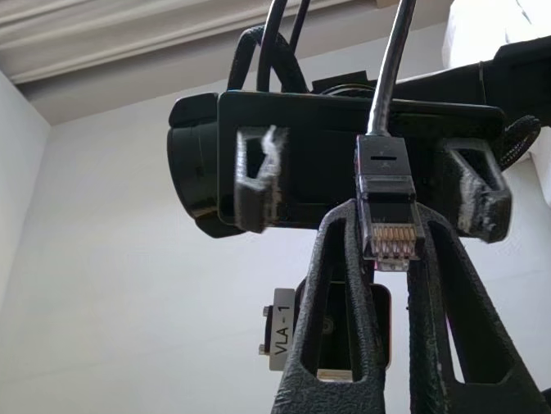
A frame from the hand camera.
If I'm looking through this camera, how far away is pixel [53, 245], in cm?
Maybe 182 centimeters.
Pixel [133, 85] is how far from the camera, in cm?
About 217 centimeters.
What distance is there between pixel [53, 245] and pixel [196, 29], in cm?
It comes to 91 centimeters.
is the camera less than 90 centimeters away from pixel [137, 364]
no
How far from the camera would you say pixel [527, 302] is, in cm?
Roughly 120 centimeters.
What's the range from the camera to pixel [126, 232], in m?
Its depth is about 1.76 meters.
